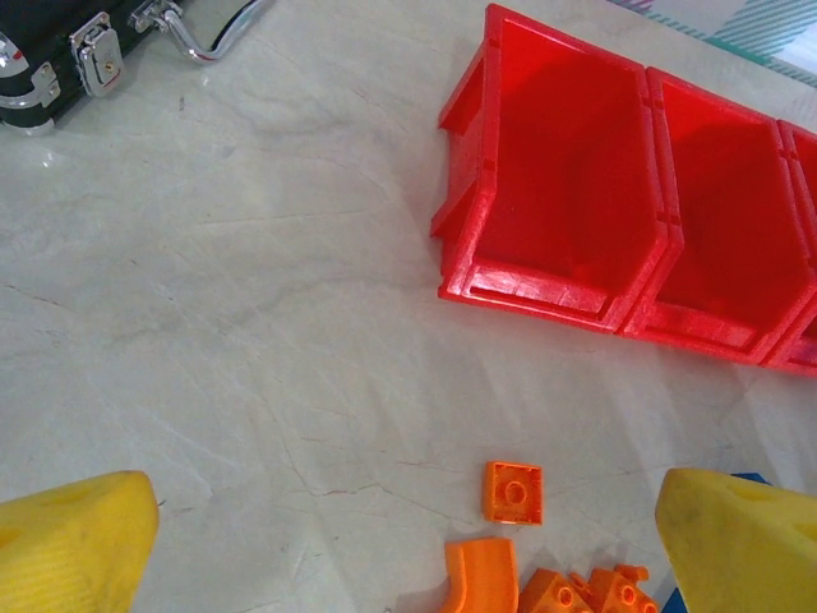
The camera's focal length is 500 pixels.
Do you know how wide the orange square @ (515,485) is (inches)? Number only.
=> 1.4
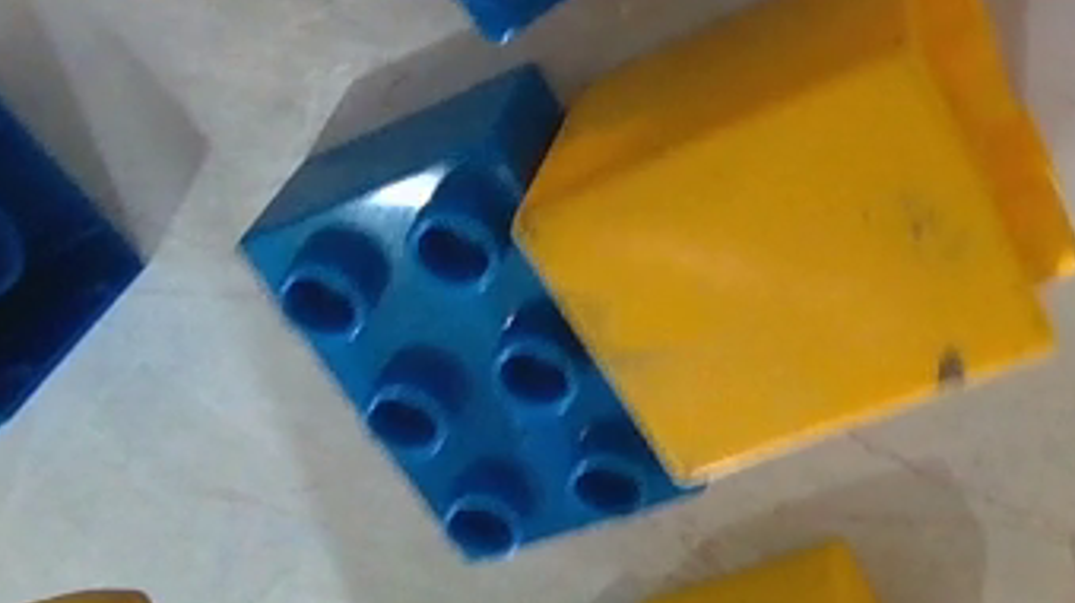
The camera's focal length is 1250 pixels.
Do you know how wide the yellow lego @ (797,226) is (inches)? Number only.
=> 1.8
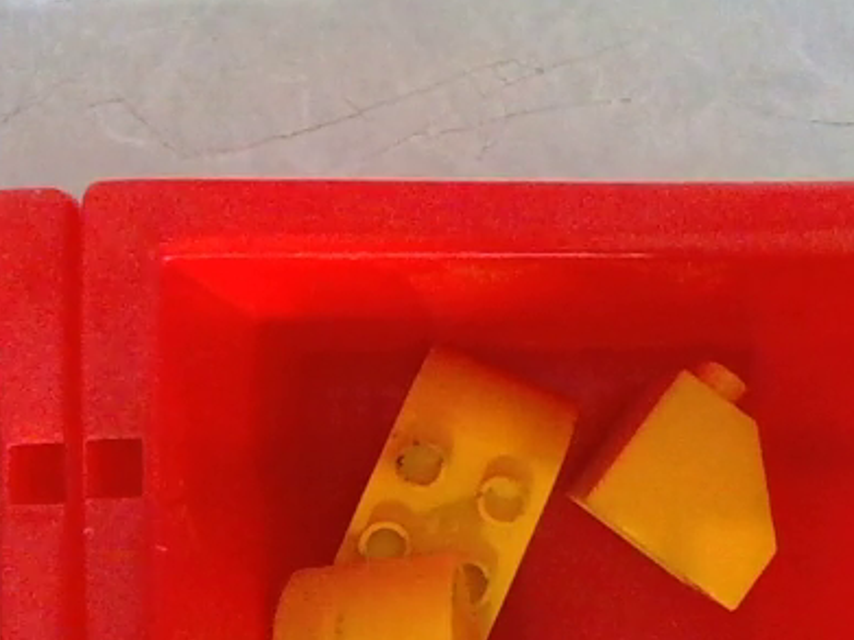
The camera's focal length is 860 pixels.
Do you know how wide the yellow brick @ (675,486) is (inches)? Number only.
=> 1.2
